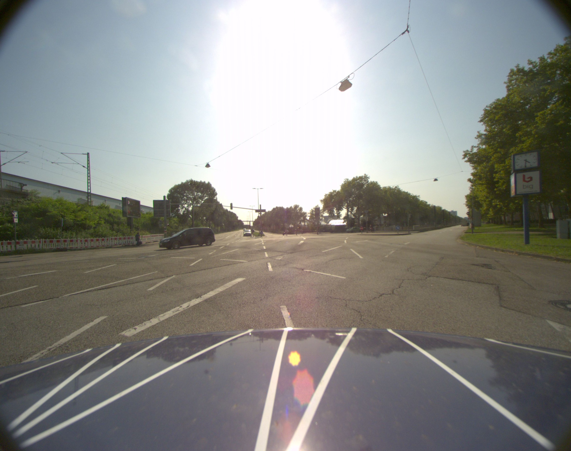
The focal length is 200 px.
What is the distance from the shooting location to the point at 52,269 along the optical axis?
29.0 ft

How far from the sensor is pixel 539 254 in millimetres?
9078

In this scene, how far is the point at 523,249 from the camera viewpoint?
10.6 metres

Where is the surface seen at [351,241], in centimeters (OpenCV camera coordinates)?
(537, 117, 1668)

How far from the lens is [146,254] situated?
44.1ft

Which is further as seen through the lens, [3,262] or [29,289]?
[3,262]

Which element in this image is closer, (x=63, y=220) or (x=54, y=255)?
(x=54, y=255)

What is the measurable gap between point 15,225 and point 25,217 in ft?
3.62

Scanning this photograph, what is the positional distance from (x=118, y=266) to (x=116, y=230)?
22.6 meters

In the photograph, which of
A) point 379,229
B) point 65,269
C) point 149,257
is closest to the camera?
point 65,269

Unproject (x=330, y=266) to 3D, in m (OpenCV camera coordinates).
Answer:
(1.74, 1.50, 7.85)

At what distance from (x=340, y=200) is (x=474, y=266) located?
51573 millimetres

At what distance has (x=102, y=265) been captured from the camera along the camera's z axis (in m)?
9.42

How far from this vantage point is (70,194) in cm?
5945

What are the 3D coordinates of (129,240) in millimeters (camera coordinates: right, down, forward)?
(-17604, 1438, 22422)

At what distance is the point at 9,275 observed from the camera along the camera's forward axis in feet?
25.7

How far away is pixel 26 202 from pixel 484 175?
4867cm

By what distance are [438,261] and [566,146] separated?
20616mm

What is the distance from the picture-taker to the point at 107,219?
2652 cm

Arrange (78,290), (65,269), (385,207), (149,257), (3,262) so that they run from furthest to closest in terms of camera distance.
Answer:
(385,207)
(3,262)
(149,257)
(65,269)
(78,290)

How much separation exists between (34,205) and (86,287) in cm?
2527

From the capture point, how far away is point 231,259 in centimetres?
965

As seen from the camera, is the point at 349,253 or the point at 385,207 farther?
the point at 385,207
